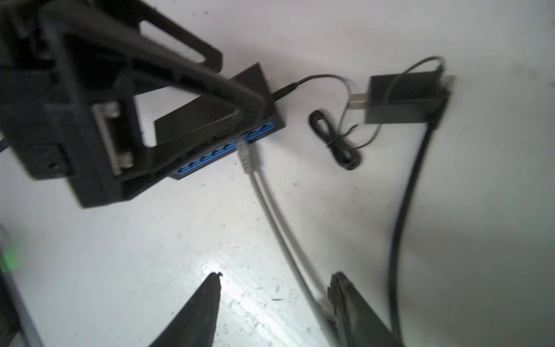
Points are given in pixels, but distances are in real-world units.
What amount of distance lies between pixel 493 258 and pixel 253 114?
0.19 m

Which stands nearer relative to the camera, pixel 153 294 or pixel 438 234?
pixel 438 234

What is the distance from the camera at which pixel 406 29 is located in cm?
19.7

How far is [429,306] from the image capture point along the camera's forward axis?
0.14m

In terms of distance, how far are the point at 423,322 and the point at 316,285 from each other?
7.6 centimetres

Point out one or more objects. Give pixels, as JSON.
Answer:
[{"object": "grey cable", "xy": [276, 230]}]

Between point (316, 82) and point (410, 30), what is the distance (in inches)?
4.04

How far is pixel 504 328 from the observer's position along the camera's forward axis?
0.414ft

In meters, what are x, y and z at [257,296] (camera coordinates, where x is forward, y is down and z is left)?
(0.173, 0.105, 0.017)

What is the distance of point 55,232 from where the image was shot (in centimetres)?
26.5

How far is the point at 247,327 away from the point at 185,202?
13.2 centimetres

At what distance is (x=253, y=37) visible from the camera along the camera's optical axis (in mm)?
254

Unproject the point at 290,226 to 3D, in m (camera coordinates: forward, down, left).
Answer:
(0.180, 0.048, -0.013)

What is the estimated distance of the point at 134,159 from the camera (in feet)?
0.28

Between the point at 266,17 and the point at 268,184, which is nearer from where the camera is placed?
the point at 268,184

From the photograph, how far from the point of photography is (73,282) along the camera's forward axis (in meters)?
0.23

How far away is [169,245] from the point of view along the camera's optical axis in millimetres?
211
